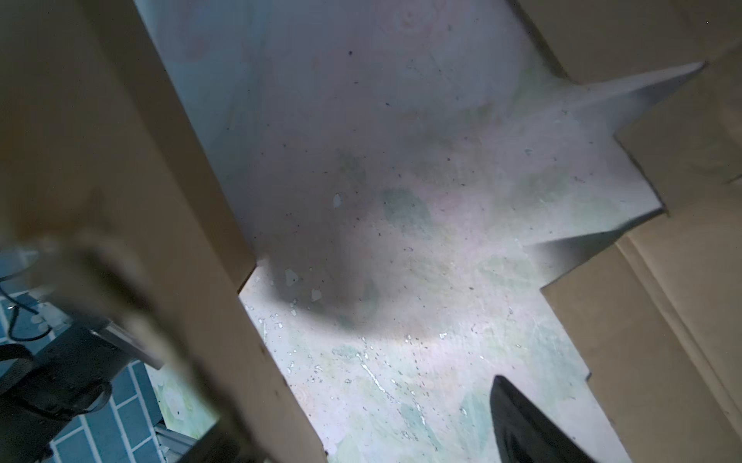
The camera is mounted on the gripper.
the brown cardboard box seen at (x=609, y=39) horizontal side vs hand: Right
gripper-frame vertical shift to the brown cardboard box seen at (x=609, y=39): Up by 4 inches
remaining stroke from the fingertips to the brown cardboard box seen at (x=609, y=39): 4 inches
